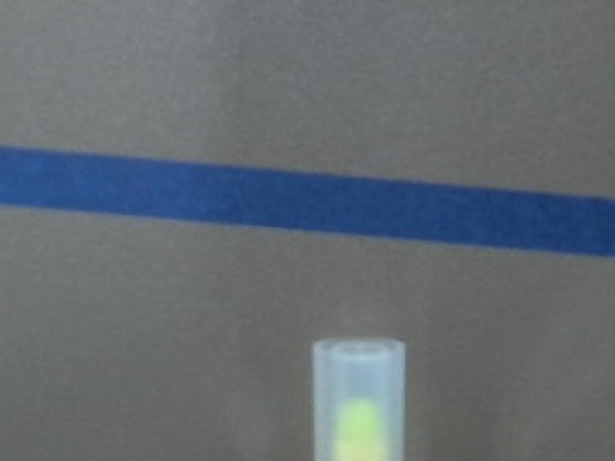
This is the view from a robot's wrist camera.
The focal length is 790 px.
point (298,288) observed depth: 6 inches
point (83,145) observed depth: 5 inches
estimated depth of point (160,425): 6 inches
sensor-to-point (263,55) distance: 5 inches
